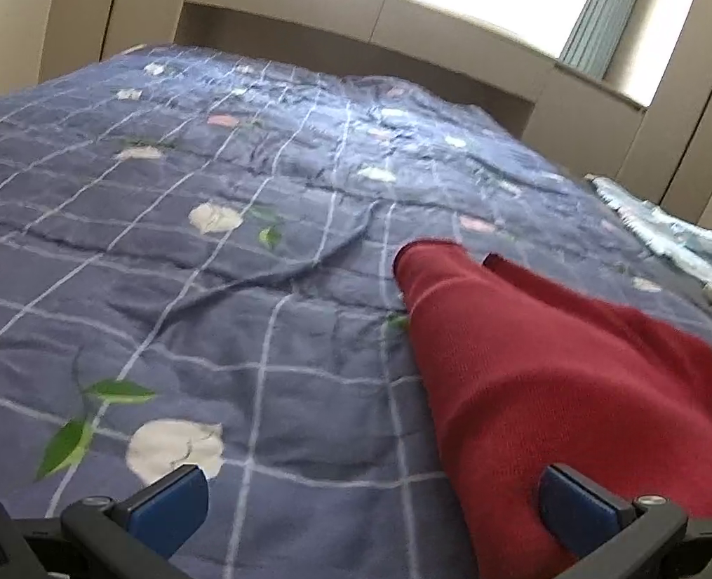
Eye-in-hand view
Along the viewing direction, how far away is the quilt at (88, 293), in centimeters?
26.9
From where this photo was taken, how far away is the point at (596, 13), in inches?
80.0
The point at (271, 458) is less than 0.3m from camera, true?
yes
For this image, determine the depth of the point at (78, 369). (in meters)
0.217
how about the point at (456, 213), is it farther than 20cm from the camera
yes
